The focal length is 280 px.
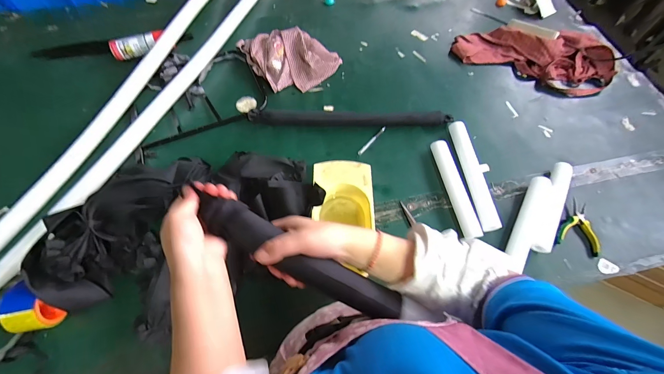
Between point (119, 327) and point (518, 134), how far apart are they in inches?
48.25

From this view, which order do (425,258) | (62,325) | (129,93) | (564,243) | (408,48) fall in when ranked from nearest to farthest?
(425,258) < (62,325) < (564,243) < (129,93) < (408,48)

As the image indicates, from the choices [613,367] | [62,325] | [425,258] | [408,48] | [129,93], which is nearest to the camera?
[613,367]

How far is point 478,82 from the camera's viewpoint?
102.0 cm

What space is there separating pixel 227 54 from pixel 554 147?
118.4cm

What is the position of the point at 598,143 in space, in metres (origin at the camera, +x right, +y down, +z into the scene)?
(0.855, -0.140, 0.909)

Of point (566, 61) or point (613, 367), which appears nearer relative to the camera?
point (613, 367)

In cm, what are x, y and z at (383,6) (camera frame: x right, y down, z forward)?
(21.6, -75.1, 117.7)

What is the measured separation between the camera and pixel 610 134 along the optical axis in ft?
3.00

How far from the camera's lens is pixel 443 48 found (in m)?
1.09

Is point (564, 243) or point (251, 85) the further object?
point (251, 85)

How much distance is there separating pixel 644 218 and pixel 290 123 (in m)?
1.06

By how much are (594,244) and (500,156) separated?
31.7cm

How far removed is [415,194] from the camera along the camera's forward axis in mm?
798

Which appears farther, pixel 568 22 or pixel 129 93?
pixel 568 22

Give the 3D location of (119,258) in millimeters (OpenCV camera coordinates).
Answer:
(-510, 170, 679)

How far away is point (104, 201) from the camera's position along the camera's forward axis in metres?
0.70

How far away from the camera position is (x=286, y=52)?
101.0cm

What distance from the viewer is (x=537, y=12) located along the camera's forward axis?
1.16 meters

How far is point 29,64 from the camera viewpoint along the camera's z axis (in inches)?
42.86

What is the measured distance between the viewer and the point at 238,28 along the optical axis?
44.41 inches

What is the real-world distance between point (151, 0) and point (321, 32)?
83.0cm

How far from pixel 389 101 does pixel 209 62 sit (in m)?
0.67
